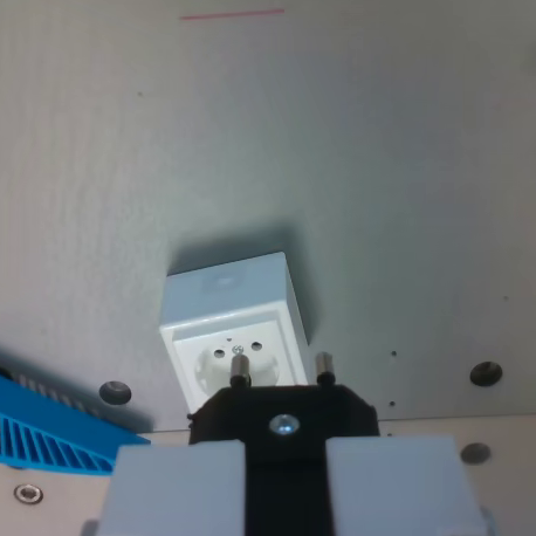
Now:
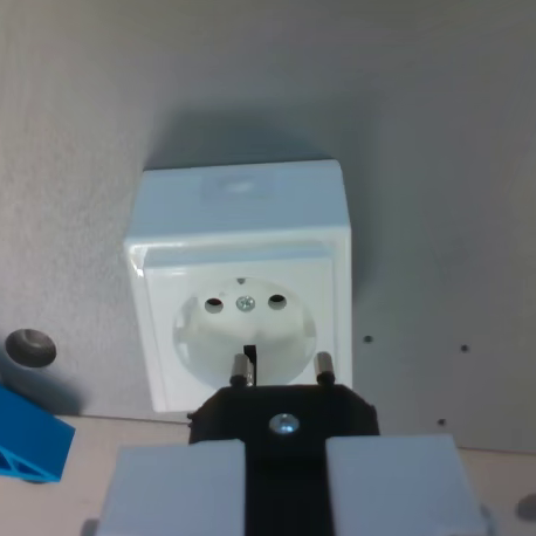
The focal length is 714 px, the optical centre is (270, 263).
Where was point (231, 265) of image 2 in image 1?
[222, 331]
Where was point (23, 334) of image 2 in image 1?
[109, 384]
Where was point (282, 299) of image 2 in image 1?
[259, 344]
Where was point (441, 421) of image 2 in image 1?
[392, 403]
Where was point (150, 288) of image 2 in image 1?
[177, 350]
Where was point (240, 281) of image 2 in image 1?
[229, 340]
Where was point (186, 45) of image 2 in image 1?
[180, 205]
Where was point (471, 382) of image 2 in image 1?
[403, 374]
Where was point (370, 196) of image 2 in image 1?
[307, 270]
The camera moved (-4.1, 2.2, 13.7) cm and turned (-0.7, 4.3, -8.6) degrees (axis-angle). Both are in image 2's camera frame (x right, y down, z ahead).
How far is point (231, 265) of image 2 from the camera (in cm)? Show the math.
Same point in image 1: (222, 331)
Lens distortion: small
Without the rotation = (222, 331) rotated by (0.7, -4.3, 8.6) degrees = (159, 311)
Parallax in x = 159 - 231 = -72 px
Pixels from centre = 159 - 270 = -111 px
Depth = (focal length * move right - pixels from centre * move ahead) / parallax = (714 * (-4.1) - (-111) * 13.7) / (-72) = (-2927.4 - (-1520.7)) / (-72) = -1406.7 / (-72) = 19.5 cm
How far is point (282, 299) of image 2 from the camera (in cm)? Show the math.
Same point in image 1: (259, 344)
Lens distortion: small
Without the rotation = (259, 344) rotated by (0.7, -4.3, 8.6) degrees = (194, 329)
Parallax in x = 194 - 282 = -88 px
Pixels from centre = 194 - 270 = -76 px
Depth = (focal length * move right - pixels from centre * move ahead) / parallax = (714 * (-4.1) - (-76) * 13.7) / (-88) = (-2927.4 - (-1041.2)) / (-88) = -1886.2 / (-88) = 21.4 cm
